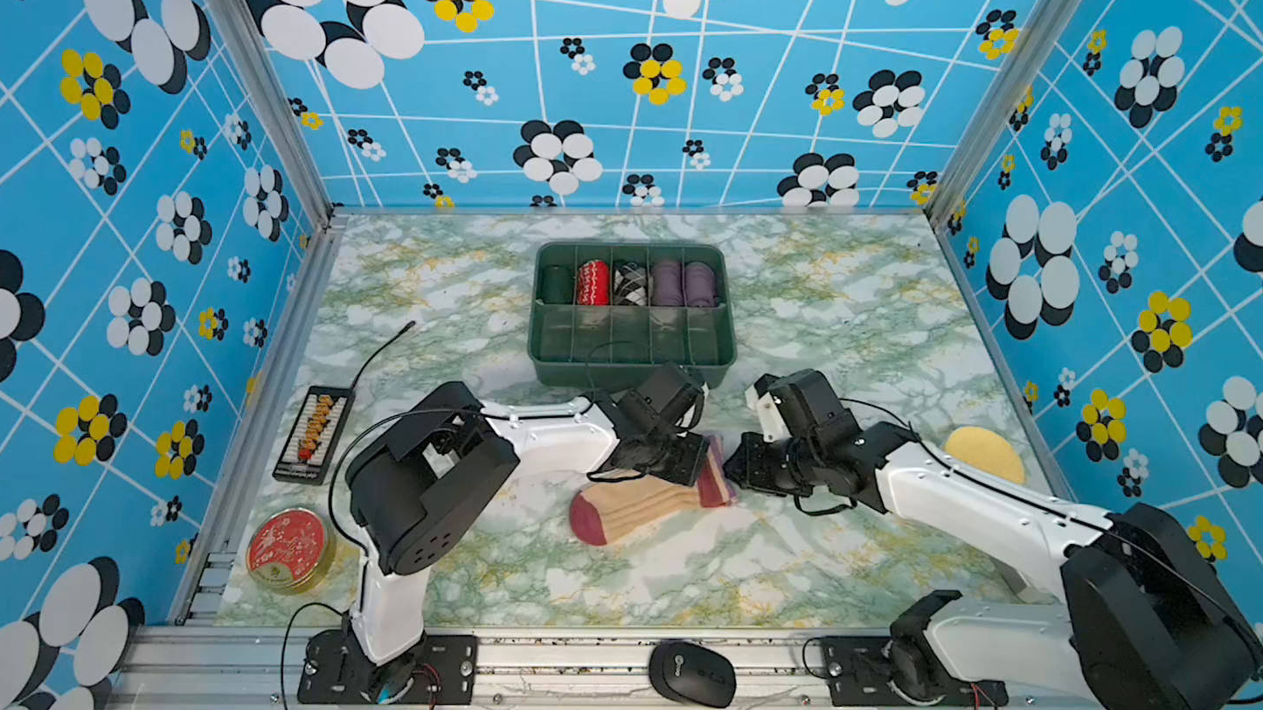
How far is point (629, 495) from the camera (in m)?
0.873
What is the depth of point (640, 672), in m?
0.761
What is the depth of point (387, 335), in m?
1.051
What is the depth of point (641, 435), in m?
0.685
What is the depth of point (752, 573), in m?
0.826
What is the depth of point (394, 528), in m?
0.483
